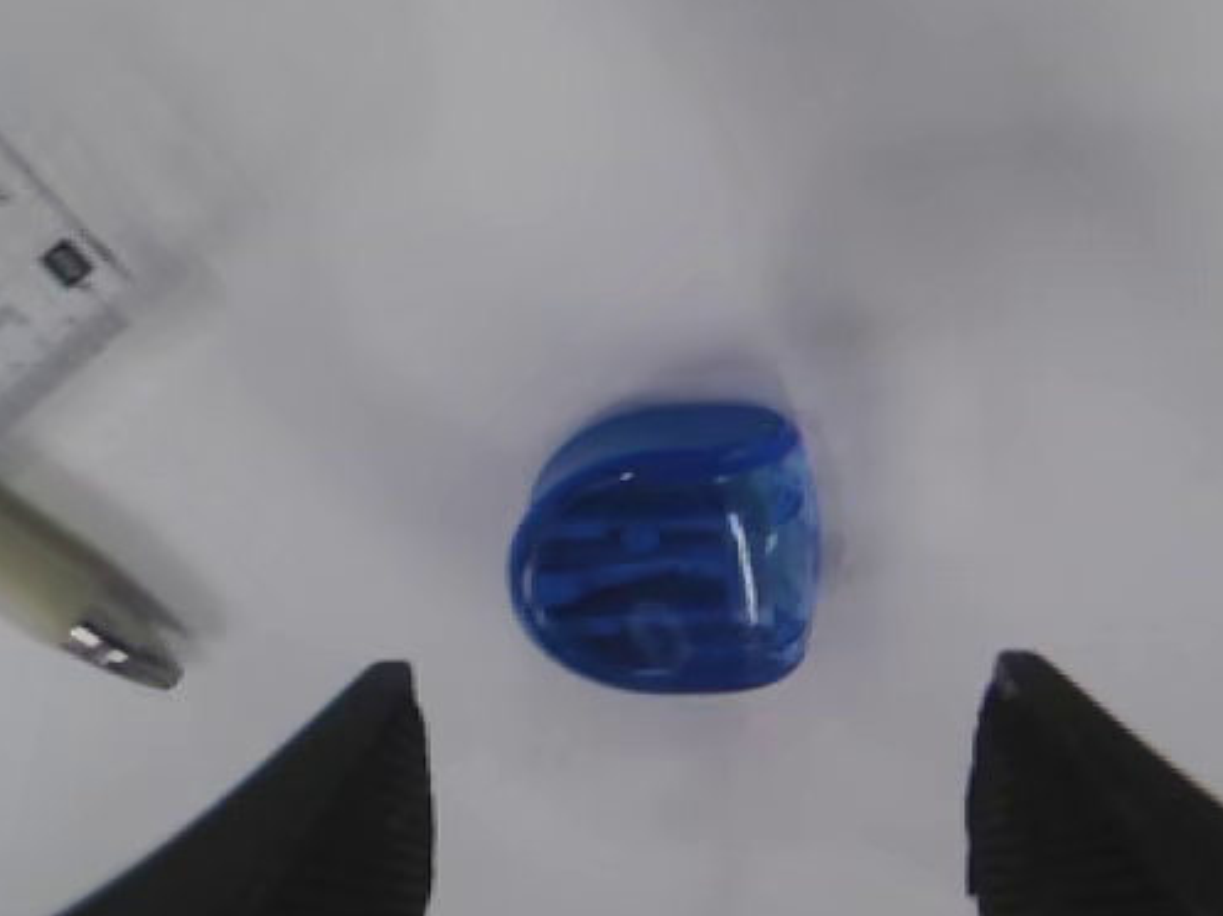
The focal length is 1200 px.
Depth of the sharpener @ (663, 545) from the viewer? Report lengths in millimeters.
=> About 156 mm.
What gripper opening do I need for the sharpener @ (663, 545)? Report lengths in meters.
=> About 0.040 m.
